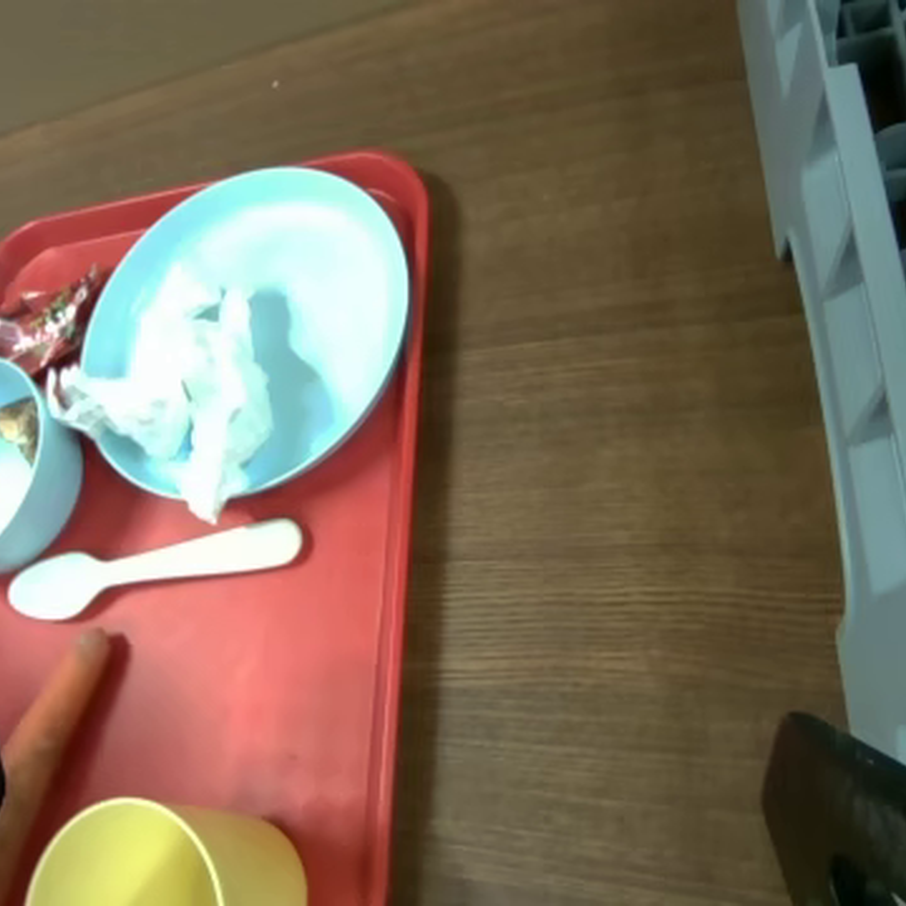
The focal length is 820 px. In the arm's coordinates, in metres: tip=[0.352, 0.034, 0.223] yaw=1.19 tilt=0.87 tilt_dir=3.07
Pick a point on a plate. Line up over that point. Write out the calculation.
Plate: at (285, 230)
Going straight down, the gripper lands at: (593, 773)
Gap right in the image ≈ -0.136 m
Gap up in the image ≈ 0.270 m
Image right, in the arm's axes = (cos(yaw), sin(yaw)) = (cos(1.19), sin(1.19)) = (0.372, 0.928)
Image up, in the arm's axes = (-sin(yaw), cos(yaw)) = (-0.928, 0.372)
Move = gap right · image right + gap up · image up = -0.136 · (0.372, 0.928) + 0.270 · (-0.928, 0.372) = (-0.301, -0.026) m
Goal = tip + move = (0.352, 0.034) + (-0.301, -0.026) = (0.051, 0.008) m
Length of the move = √((-0.301)² + (-0.026)²) = 0.302 m
Lined up before the move (within 0.02 m)? 0.302 ≥ 0.02, so no
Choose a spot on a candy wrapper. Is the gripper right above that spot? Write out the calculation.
Candy wrapper: at (33, 335)
Going straight down, the gripper lands at: (593, 773)
Gap right in the image ≈ -0.293 m
Gap up in the image ≈ 0.234 m
Image right, in the arm's axes = (cos(yaw), sin(yaw)) = (cos(1.19), sin(1.19)) = (0.372, 0.928)
Image up, in the arm's axes = (-sin(yaw), cos(yaw)) = (-0.928, 0.372)
Move = gap right · image right + gap up · image up = -0.293 · (0.372, 0.928) + 0.234 · (-0.928, 0.372) = (-0.326, -0.185) m
Goal = tip + move = (0.352, 0.034) + (-0.326, -0.185) = (0.026, -0.151) m
Length of the move = √((-0.326)² + (-0.185)²) = 0.375 m
Lined up (within 0.02 m)? 0.375 ≥ 0.02, so no
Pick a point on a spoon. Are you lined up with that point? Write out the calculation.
Spoon: at (66, 580)
Going straight down, the gripper lands at: (593, 773)
Gap right in the image ≈ -0.244 m
Gap up in the image ≈ 0.088 m
Image right, in the arm's axes = (cos(yaw), sin(yaw)) = (cos(1.19), sin(1.19)) = (0.372, 0.928)
Image up, in the arm's axes = (-sin(yaw), cos(yaw)) = (-0.928, 0.372)
Move = gap right · image right + gap up · image up = -0.244 · (0.372, 0.928) + 0.088 · (-0.928, 0.372) = (-0.172, -0.194) m
Goal = tip + move = (0.352, 0.034) + (-0.172, -0.194) = (0.180, -0.160) m
Length of the move = √((-0.172)² + (-0.194)²) = 0.259 m
Lined up (within 0.02 m)? 0.259 ≥ 0.02, so no
